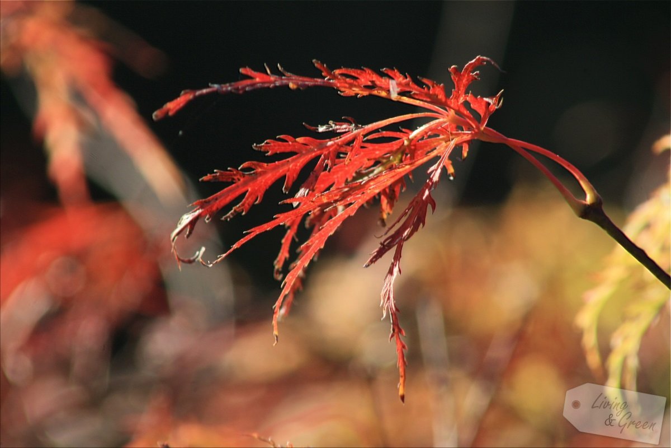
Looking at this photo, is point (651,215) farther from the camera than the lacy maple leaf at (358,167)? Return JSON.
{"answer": true}
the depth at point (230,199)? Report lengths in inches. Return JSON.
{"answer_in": 7.0}
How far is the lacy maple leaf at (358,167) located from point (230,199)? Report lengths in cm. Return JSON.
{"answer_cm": 2.8}
